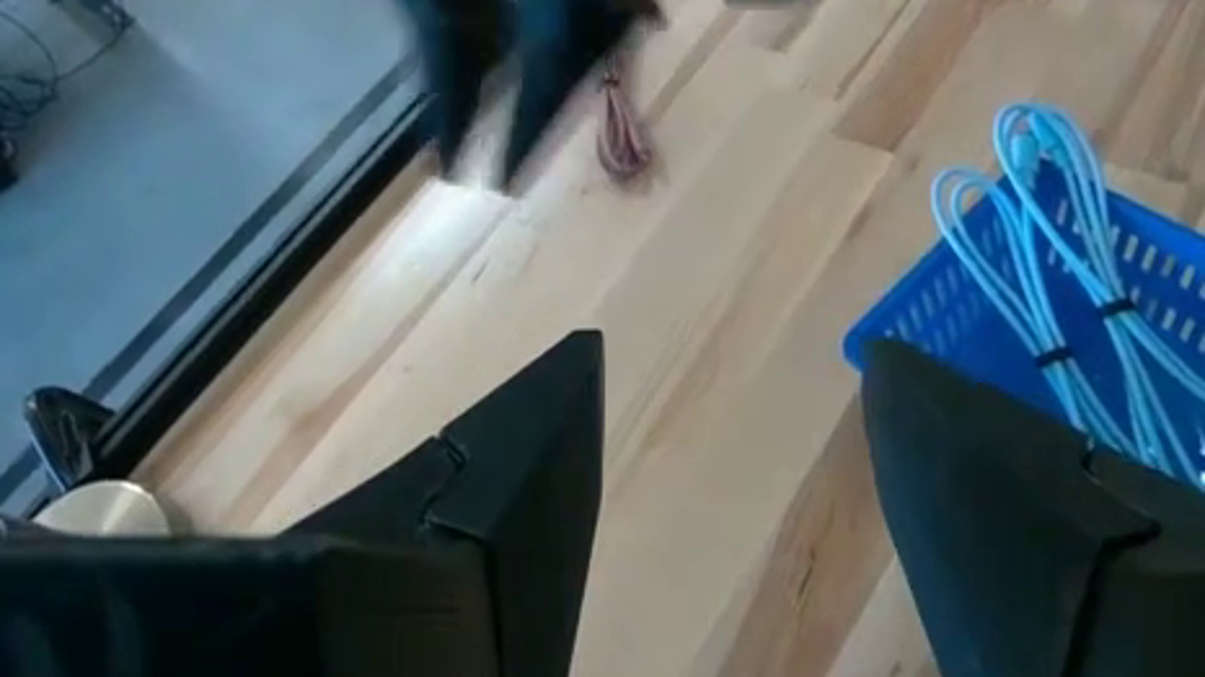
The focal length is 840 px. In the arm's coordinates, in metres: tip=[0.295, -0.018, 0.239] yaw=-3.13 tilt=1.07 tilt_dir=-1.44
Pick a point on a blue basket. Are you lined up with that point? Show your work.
Blue basket: at (1164, 383)
Where the gripper would land if it went straight down: below the image
Offset right in the image ≈ 0.138 m
Offset up in the image ≈ 0.104 m
Image right, in the arm's axes = (cos(yaw), sin(yaw)) = (cos(-3.13), sin(-3.13)) = (-1.000, -0.012)
Image up, in the arm's axes = (-sin(yaw), cos(yaw)) = (0.012, -1.000)
Move = offset right · image right + offset up · image up = 0.138 · (-1.000, -0.012) + 0.104 · (0.012, -1.000) = (-0.137, -0.106) m
Goal = tip + move = (0.295, -0.018) + (-0.137, -0.106) = (0.158, -0.124) m
Distance to move = √((-0.137)² + (-0.106)²) = 0.173 m
Lined up (within 0.02 m)? 0.173 ≥ 0.02, so no
